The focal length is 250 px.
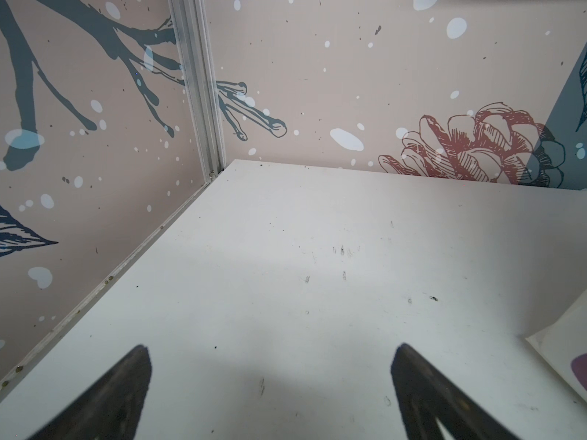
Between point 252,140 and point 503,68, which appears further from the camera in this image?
point 252,140

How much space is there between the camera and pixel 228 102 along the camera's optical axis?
469mm

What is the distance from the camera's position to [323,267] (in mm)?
282

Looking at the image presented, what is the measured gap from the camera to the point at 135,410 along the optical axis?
82 millimetres

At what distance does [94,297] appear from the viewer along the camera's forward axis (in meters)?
0.297

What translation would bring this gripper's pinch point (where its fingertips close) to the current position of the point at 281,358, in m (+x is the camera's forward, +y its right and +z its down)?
(0.107, -0.001, 0.057)

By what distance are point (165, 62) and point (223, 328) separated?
38.9 cm

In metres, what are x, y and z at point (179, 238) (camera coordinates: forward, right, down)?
(0.314, -0.152, 0.023)

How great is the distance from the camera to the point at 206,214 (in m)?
0.356

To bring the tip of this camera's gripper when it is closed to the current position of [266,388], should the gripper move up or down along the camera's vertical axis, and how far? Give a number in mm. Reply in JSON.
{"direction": "down", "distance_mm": 69}

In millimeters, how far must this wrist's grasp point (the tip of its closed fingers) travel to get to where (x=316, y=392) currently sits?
116

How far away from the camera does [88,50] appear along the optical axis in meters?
0.257

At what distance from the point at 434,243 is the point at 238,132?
1.269 ft

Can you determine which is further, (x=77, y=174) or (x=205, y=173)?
(x=205, y=173)

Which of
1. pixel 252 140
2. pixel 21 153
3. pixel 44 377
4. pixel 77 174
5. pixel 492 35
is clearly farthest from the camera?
pixel 252 140

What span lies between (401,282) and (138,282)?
0.921 ft

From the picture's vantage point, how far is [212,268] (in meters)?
0.275

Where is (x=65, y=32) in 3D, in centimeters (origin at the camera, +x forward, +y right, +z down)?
(23.3, -23.9, -18.5)

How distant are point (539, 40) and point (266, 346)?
1.626 feet

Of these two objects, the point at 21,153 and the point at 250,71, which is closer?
the point at 21,153

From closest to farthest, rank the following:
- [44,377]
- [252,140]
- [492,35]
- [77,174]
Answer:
[44,377] < [77,174] < [492,35] < [252,140]

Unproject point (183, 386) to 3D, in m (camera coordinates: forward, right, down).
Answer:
(0.182, -0.084, 0.118)

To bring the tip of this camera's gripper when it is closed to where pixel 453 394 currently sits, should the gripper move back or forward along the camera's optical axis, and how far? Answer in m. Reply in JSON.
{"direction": "back", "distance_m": 0.021}

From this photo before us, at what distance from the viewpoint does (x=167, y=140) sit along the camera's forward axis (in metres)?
0.402

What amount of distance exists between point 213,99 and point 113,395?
19.17 inches

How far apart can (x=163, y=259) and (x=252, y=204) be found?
0.149 metres

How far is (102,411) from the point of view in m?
0.065
